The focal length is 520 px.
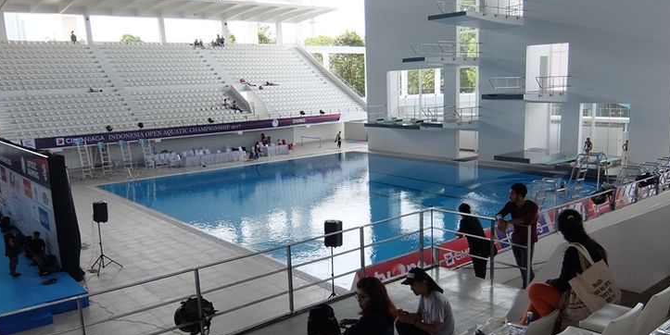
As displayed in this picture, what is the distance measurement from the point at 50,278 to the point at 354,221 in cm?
705

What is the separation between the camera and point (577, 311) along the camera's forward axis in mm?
4079

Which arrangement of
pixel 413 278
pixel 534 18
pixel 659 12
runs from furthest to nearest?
pixel 534 18
pixel 659 12
pixel 413 278

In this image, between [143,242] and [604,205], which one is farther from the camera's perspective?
[143,242]

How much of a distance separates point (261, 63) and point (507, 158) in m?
18.9

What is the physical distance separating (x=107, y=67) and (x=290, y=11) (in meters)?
12.2

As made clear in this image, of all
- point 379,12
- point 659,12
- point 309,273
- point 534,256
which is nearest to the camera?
point 534,256

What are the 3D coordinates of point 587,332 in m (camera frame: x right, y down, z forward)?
(1.77, 1.16, 3.66)

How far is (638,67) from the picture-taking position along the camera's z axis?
637 inches

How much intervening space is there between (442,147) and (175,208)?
40.0 feet

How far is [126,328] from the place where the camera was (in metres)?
7.23

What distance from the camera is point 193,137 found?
82.9ft

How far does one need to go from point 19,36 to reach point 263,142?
17.7 meters

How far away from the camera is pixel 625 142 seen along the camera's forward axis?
17.2 meters

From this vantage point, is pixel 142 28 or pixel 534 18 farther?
pixel 142 28

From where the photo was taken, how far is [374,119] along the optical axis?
82.1 ft

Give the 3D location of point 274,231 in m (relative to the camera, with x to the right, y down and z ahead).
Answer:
(-1.47, 1.58, 12.82)

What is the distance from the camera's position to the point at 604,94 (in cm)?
1701

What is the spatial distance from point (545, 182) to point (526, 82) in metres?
8.34

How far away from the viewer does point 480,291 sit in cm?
566

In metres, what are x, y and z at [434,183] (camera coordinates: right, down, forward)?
(3.37, 0.55, 17.73)

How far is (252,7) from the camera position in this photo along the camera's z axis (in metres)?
32.9

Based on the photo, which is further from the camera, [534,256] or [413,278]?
[534,256]
